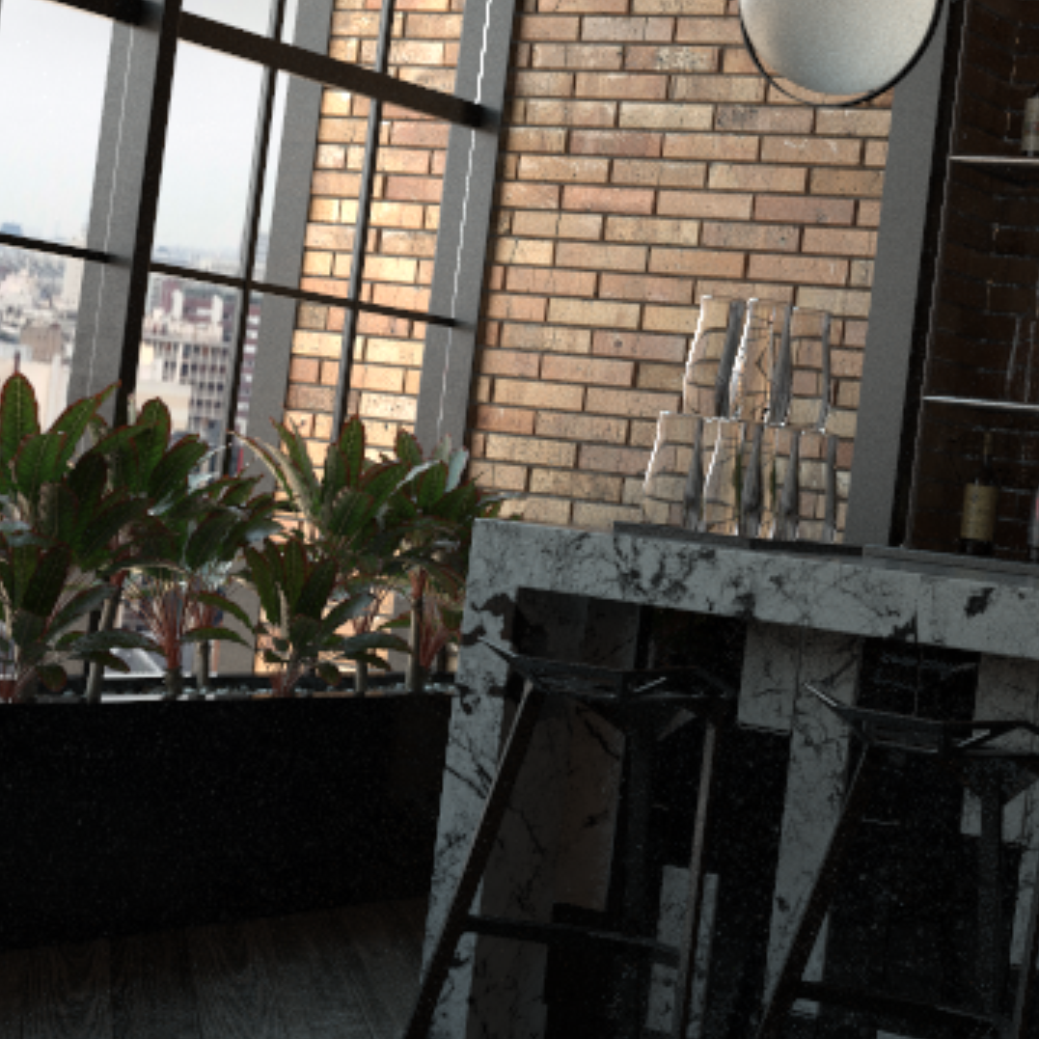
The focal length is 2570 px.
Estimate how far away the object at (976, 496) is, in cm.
614.0
